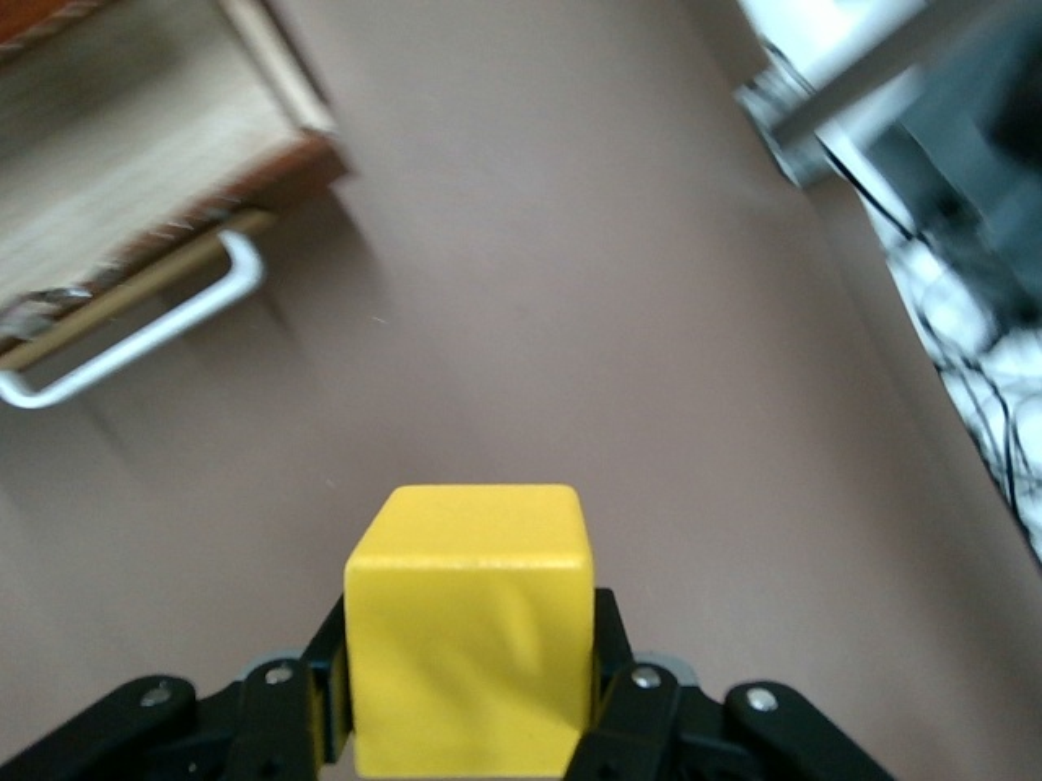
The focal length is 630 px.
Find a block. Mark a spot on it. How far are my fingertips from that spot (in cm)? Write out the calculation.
Where the fingertips would meet: pixel (483, 622), depth ≈ 16.4 cm
Block: pixel (468, 578), depth ≈ 13.9 cm
Forward = object depth − fingertip depth = 13.9 − 16.4 = -2.5 cm
Right of the fingertips ≈ -0.2 cm
Down from the fingertips ≈ -1.9 cm
Total distance = √(forward² + right² + down²) = √((-2.5)² + (-0.2)² + (-1.9)²) = 3.1 cm
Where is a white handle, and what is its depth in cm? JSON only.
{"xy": [245, 277], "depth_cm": 38.2}
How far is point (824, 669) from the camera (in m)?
0.57
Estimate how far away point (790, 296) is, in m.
0.56
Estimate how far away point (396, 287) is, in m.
0.53
